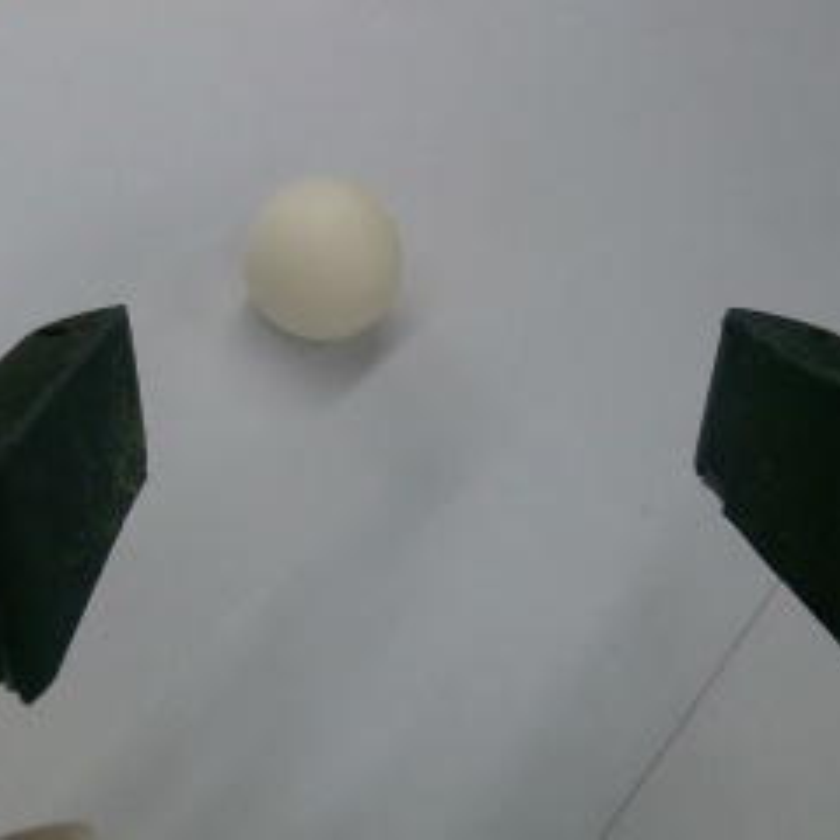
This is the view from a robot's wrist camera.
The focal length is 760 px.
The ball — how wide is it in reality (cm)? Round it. Approx. 4 centimetres.
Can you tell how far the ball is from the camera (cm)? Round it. Approx. 18 centimetres.
